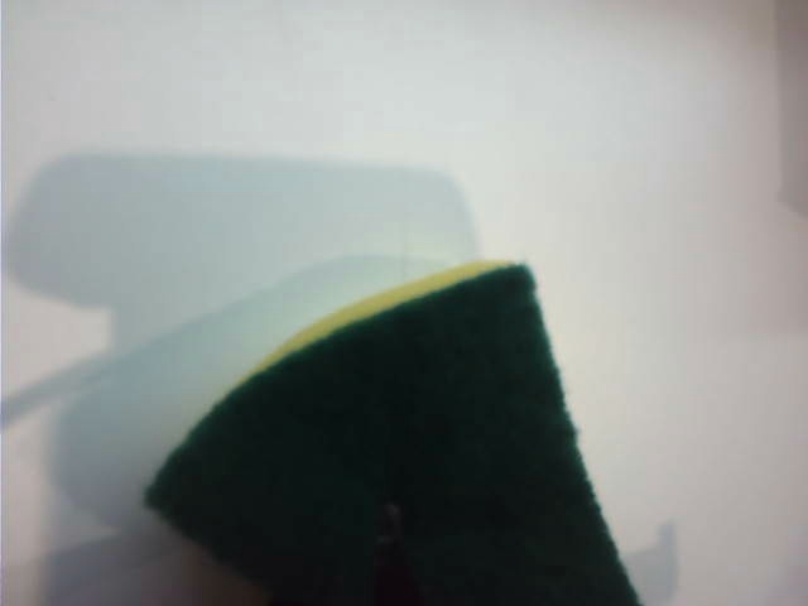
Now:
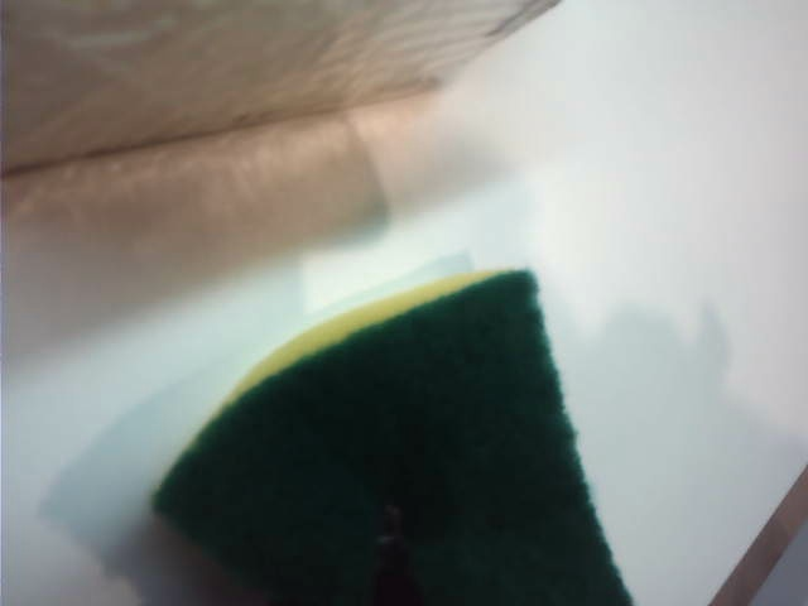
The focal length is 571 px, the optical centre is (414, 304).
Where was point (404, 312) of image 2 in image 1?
moved
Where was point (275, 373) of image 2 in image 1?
moved
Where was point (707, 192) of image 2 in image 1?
out of view
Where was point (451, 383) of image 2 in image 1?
moved
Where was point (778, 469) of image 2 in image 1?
out of view
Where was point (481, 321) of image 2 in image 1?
moved
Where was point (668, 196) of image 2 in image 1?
out of view
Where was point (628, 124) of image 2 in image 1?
out of view
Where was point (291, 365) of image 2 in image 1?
moved
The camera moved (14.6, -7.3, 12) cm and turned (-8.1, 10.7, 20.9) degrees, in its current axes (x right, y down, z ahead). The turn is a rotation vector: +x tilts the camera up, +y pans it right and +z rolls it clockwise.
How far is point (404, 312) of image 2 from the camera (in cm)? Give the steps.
Same point in image 1: it moved, so can't triangulate
Depth ≈ 8.8 cm
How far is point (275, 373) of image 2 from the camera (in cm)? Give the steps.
Same point in image 1: it moved, so can't triangulate
Depth ≈ 8.0 cm
